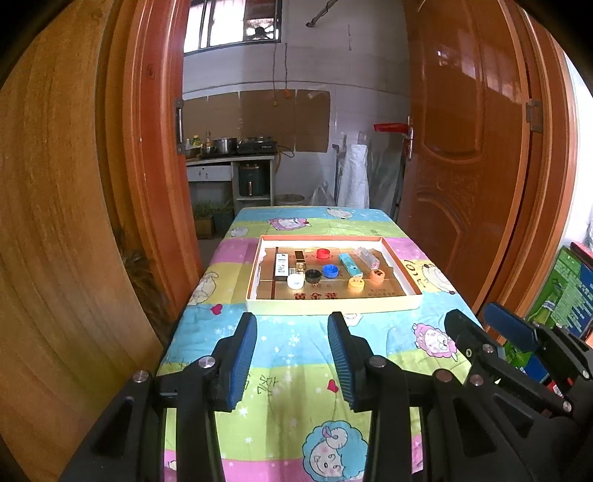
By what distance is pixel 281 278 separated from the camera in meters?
0.423

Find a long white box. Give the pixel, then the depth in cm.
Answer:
[282,264], 45.2 cm

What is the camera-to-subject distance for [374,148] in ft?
6.833

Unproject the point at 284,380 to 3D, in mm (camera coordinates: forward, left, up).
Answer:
(256, 12, -151)

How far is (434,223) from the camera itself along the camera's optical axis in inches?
34.24

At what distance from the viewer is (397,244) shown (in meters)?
0.577

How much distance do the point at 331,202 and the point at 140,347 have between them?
1.597 metres

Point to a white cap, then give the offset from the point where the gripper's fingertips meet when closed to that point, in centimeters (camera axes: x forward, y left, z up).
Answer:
(295, 281), offset (28.2, -0.4, -0.6)

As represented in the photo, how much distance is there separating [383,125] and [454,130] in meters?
1.107

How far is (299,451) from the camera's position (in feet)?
0.574

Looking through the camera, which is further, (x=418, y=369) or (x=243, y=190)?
(x=243, y=190)

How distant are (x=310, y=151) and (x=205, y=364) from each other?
91.92 inches

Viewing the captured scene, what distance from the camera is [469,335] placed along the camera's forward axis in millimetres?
97

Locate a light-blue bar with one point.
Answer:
[350,265]

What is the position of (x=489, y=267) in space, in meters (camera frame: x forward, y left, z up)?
(0.513, -0.608, -0.025)

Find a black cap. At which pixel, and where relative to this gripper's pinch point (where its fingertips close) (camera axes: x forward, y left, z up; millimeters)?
[313, 275], offset (292, -37, 4)

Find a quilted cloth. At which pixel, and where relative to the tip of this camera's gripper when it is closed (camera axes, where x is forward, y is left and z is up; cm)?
(297, 334), offset (19.3, -0.5, -7.6)

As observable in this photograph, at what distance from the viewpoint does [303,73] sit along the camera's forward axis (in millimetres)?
1693

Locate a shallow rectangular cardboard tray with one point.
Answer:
[334,306]

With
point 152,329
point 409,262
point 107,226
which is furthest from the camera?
point 409,262

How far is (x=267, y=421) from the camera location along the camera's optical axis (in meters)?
0.206

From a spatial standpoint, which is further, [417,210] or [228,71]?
[228,71]

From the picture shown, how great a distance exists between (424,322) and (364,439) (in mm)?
226
